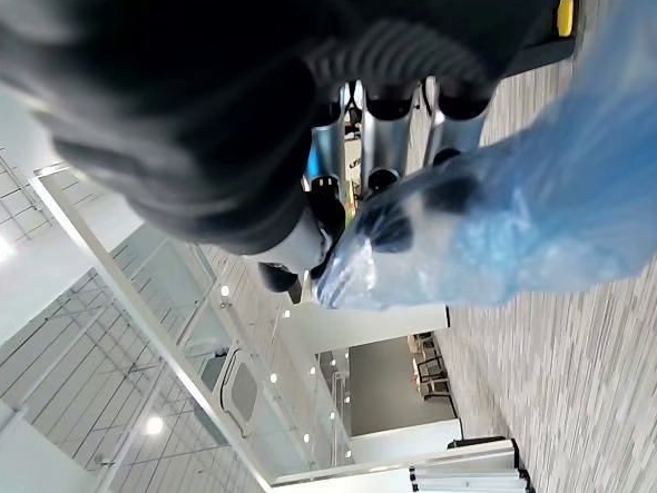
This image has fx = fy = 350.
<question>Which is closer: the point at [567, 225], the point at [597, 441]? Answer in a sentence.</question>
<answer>The point at [567, 225] is nearer the lens.</answer>
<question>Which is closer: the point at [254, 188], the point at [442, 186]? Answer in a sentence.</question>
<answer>The point at [254, 188] is nearer the lens.</answer>
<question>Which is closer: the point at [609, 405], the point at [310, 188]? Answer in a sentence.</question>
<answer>The point at [310, 188] is nearer the lens.</answer>
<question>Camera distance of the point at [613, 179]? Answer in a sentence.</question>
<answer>That's 7.2 centimeters.</answer>
